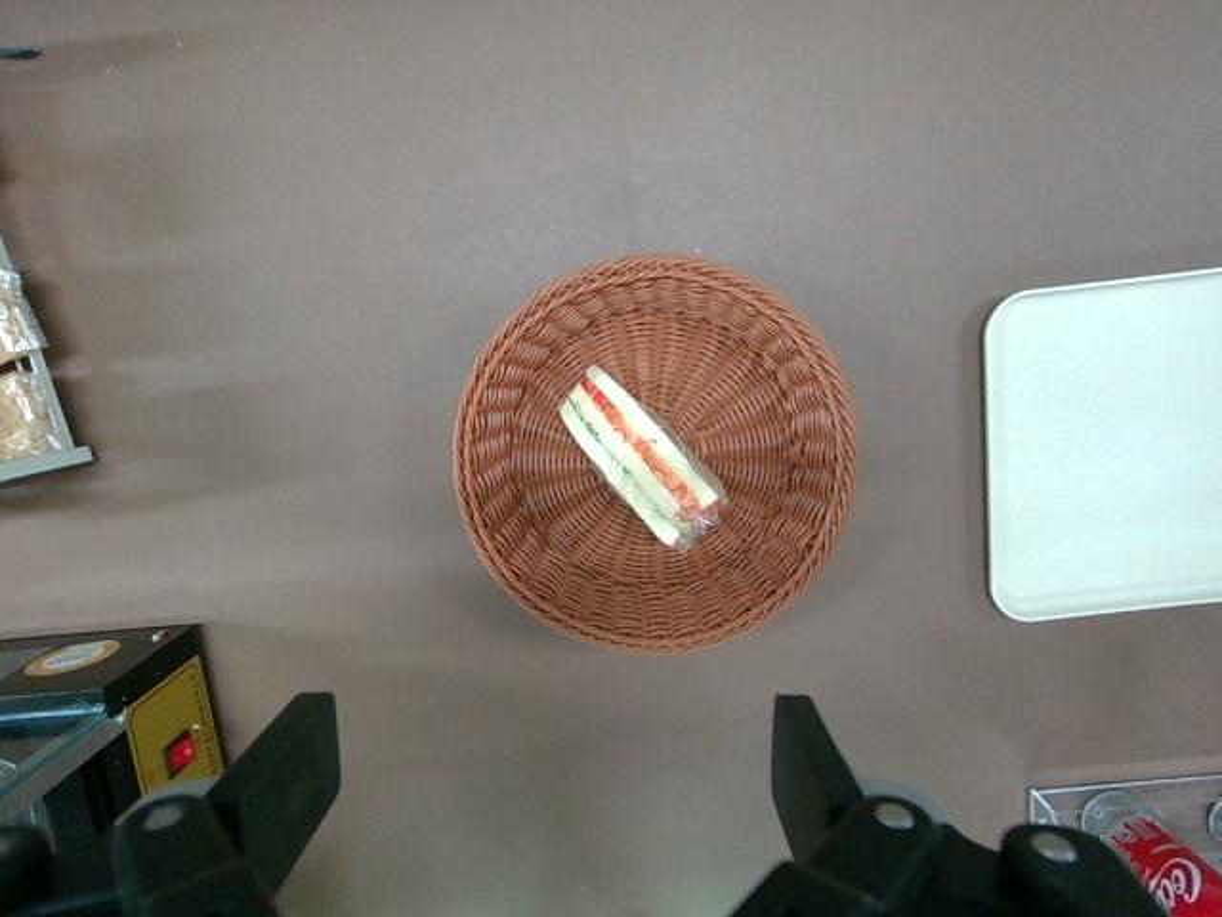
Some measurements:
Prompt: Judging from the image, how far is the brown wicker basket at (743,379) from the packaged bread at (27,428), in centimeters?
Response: 54.1 centimetres

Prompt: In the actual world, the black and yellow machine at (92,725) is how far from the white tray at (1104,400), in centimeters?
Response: 77.5 centimetres

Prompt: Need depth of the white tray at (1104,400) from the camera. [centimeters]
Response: 57.4 centimetres

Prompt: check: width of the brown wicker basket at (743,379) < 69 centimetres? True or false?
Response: True

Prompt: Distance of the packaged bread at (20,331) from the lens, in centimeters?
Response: 54.4 centimetres

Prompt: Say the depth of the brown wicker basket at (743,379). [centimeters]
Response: 56.4 centimetres

